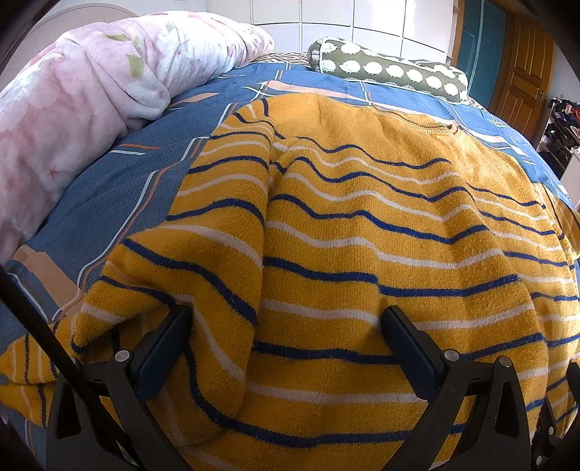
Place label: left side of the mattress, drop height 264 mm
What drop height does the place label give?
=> The label gives a drop height of 264 mm.
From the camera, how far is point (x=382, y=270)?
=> 114 millimetres
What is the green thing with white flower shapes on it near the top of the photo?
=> It looks like a pillow or cushion.
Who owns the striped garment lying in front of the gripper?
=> The photo doesn't show who owns it, so I can't tell.
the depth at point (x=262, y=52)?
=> 698 millimetres
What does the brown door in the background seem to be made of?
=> It seems to be made of wood.
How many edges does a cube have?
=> Twelve edges.
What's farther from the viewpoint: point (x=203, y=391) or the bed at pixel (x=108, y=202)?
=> The bed at pixel (x=108, y=202)
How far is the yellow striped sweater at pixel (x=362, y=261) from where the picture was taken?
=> 110 millimetres
